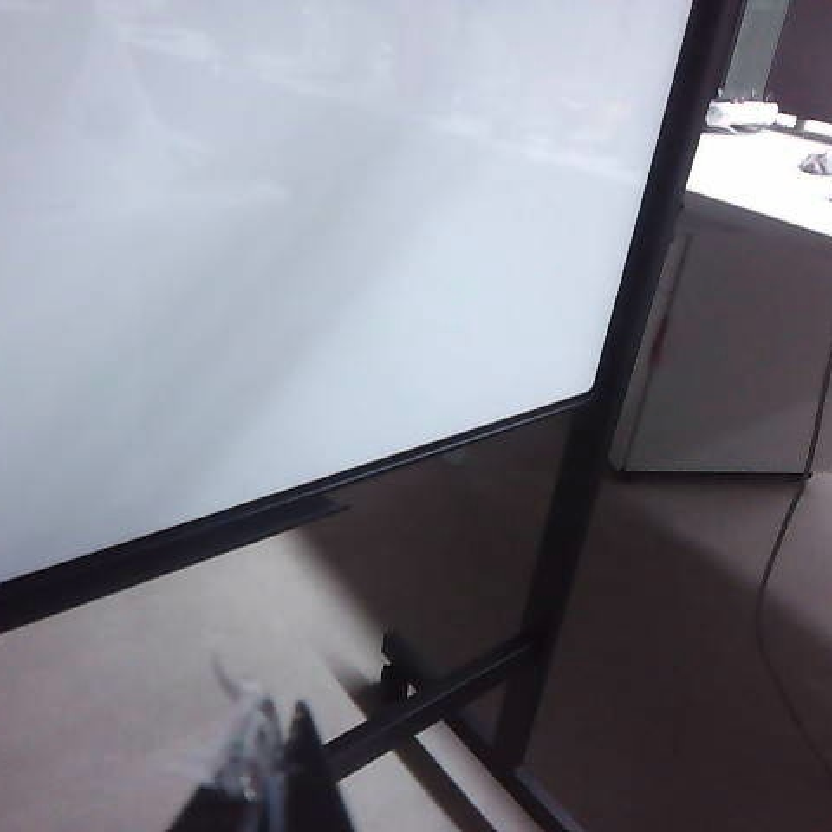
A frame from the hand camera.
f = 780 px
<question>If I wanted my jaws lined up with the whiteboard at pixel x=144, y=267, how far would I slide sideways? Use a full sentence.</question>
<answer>For the fingers to line up with the whiteboard at pixel x=144, y=267, the hand should shift 4 inches left.</answer>
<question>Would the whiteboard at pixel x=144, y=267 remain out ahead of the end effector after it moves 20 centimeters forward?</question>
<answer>Yes</answer>
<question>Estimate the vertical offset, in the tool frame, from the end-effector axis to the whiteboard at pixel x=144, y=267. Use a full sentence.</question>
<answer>The TCP, moving up or down in the end effector's frame to center on the whiteboard at pixel x=144, y=267, needs to go 2 inches down.</answer>
